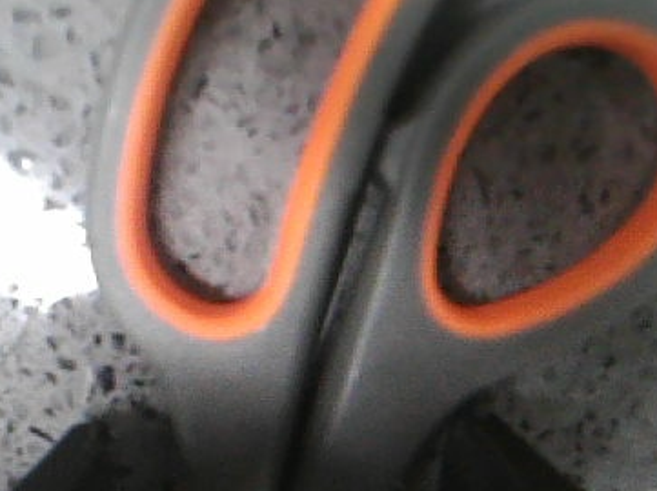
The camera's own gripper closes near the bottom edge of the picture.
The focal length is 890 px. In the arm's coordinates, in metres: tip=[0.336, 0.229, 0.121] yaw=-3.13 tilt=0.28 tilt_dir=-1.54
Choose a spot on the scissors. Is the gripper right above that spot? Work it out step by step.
Scissors: at (293, 350)
Spot straight below the gripper: (286, 478)
Error right in the picture ≈ 0.001 m
Error up in the picture ≈ 0.018 m
Picture right, in the arm's axes = (cos(yaw), sin(yaw)) = (cos(-3.13), sin(-3.13)) = (-1.000, -0.012)
Picture up, in the arm's axes = (-sin(yaw), cos(yaw)) = (0.012, -1.000)
Move = error right * picture right + error up * picture up = 0.001 * (-1.000, -0.012) + 0.018 * (0.012, -1.000) = (-0.001, -0.018) m
Goal = tip + move = (0.336, 0.229) + (-0.001, -0.018) = (0.335, 0.211) m
Length of the move = sqrt((-0.001)^2 + (-0.018)^2) = 0.018 m
Lined up (within 0.02 m)? 0.018 < 0.02, so yes
